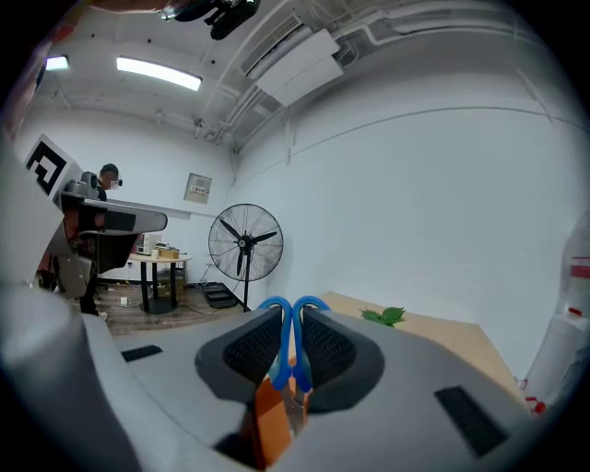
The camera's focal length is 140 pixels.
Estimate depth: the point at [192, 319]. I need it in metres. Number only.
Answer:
1.347
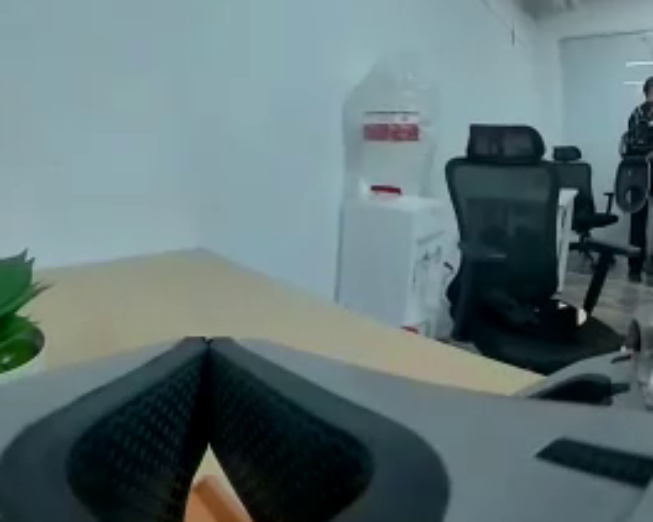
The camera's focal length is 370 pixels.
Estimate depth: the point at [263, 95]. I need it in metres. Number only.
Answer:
0.980
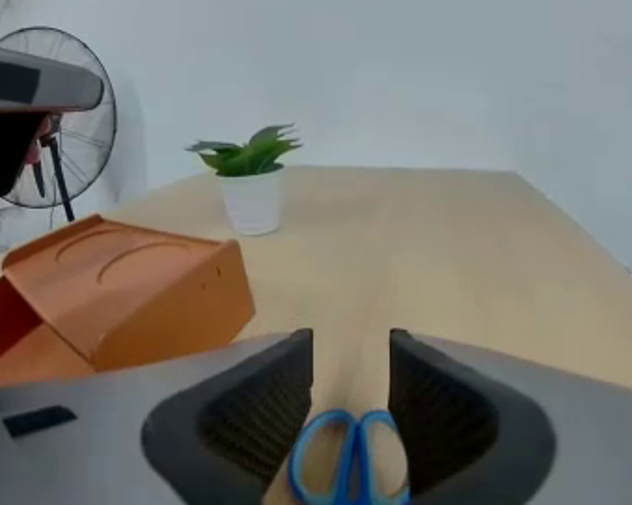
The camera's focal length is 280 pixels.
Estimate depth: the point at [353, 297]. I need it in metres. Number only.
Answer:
0.288
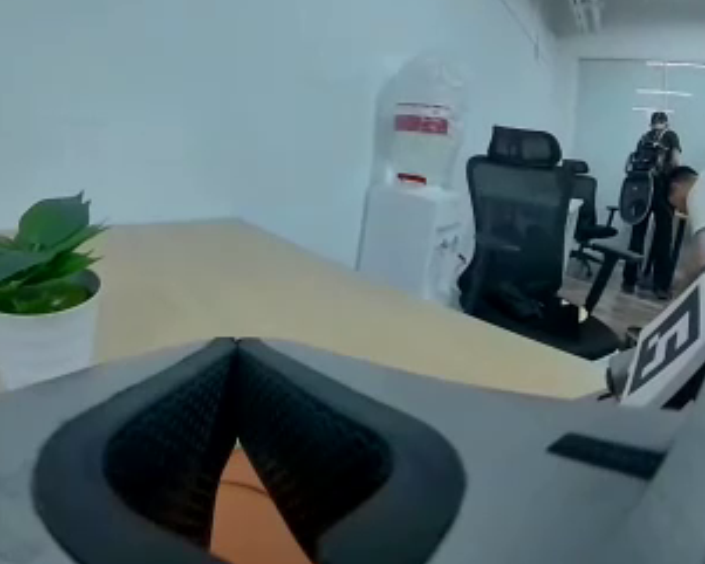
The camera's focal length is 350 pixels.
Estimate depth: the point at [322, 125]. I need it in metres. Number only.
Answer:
1.039
